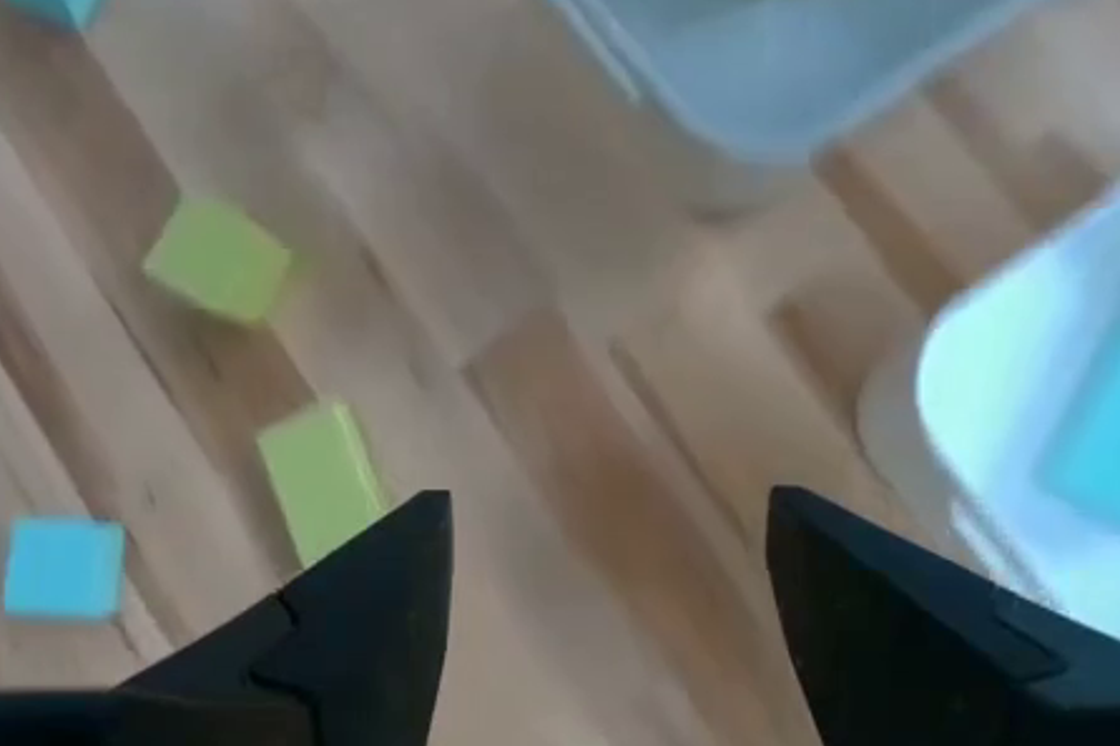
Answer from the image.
<question>What gripper opening do I need for the small teal block at column 66, row 551 (millimetres)? Roughly is fine.</question>
<answer>36 mm</answer>
<question>dist the yellow-green block at column 312, row 445 to the small teal block at column 66, row 551 (millimetres)? Roughly is fine.</question>
<answer>89 mm</answer>
